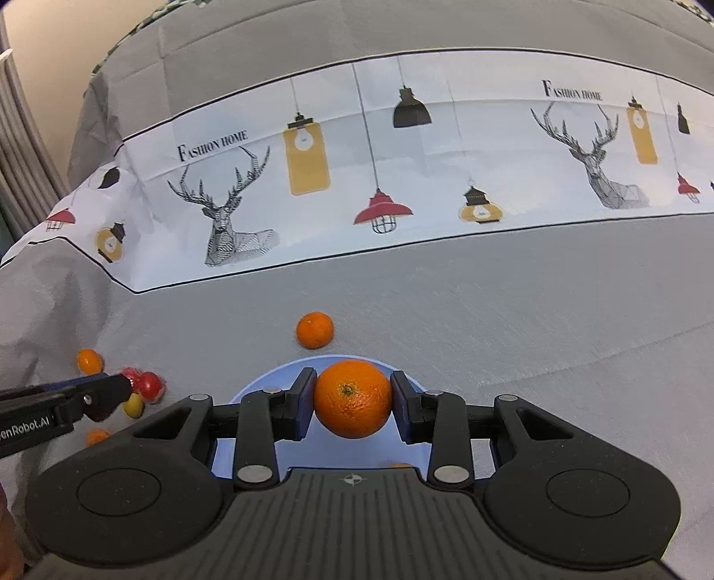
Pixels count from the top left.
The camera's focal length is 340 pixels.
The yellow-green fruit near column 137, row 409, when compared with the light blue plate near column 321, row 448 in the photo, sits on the left.
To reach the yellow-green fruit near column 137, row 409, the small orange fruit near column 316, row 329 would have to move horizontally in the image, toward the left.
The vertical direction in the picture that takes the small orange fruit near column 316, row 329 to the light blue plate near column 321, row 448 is down.
